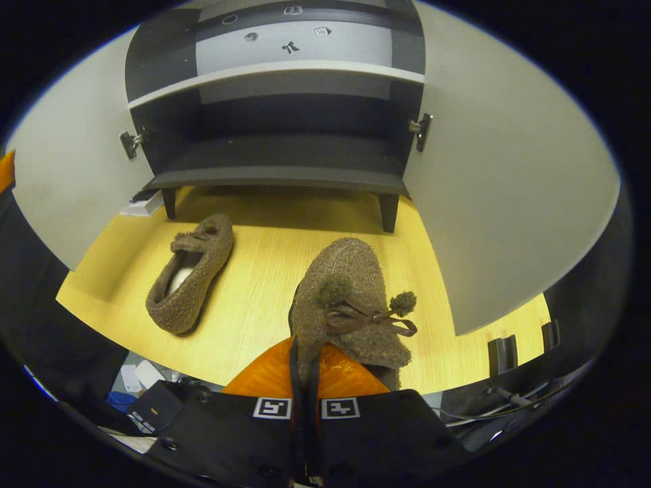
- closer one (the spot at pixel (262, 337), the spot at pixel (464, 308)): the spot at pixel (464, 308)
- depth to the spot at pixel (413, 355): 232 mm
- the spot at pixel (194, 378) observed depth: 189 mm
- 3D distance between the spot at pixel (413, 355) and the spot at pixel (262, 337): 197 mm
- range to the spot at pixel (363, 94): 398 mm
